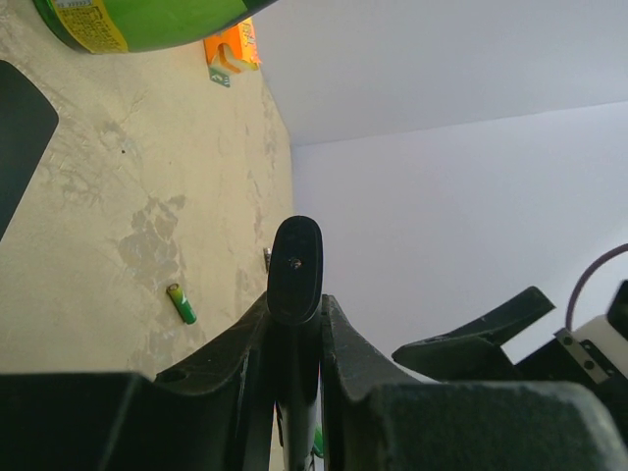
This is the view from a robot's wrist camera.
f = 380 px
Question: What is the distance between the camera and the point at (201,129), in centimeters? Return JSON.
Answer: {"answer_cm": 42.4}

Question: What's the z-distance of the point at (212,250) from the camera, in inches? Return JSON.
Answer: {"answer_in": 16.5}

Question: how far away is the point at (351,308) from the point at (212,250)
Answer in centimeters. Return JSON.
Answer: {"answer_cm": 51.2}

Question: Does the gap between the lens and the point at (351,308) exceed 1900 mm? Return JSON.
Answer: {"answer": false}

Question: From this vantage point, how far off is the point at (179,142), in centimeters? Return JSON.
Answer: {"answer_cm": 36.6}

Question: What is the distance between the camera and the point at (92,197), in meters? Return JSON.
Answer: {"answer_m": 0.241}

